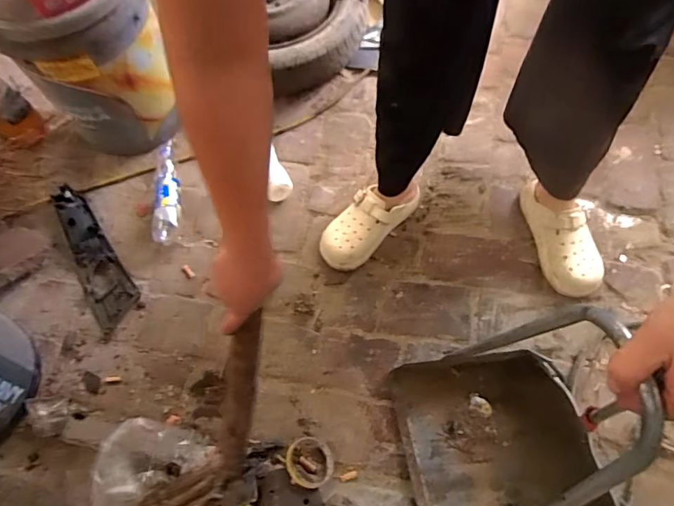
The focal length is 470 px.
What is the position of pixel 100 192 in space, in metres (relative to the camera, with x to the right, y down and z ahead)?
(-0.524, -0.133, 1.043)

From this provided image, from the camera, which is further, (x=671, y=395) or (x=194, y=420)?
(x=194, y=420)

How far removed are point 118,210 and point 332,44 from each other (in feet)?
1.994

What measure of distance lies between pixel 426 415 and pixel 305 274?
0.349 metres

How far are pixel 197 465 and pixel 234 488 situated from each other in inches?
3.33

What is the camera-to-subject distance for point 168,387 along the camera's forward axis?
0.856 metres

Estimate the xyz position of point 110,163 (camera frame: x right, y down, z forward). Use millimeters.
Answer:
(-535, -211, 1116)

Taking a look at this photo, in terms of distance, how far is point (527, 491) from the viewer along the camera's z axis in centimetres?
73.7

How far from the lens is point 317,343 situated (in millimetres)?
887

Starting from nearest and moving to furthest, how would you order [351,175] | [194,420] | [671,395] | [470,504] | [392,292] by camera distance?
1. [671,395]
2. [470,504]
3. [194,420]
4. [392,292]
5. [351,175]

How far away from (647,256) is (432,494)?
63.2 centimetres

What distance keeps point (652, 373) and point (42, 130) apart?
4.046 feet

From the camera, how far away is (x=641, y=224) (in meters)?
0.978

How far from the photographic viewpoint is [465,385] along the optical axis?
2.739 feet

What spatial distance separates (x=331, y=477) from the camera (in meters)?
0.777

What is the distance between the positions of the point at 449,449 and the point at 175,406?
1.597ft

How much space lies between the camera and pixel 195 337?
2.961ft

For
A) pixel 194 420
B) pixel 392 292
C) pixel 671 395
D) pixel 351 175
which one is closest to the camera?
pixel 671 395

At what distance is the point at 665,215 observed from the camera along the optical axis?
99.0cm

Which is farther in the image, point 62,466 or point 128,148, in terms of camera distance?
point 128,148

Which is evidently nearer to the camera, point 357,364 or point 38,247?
point 357,364

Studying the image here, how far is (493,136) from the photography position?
3.613 feet

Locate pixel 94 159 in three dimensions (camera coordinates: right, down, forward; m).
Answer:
(-0.561, -0.215, 1.093)
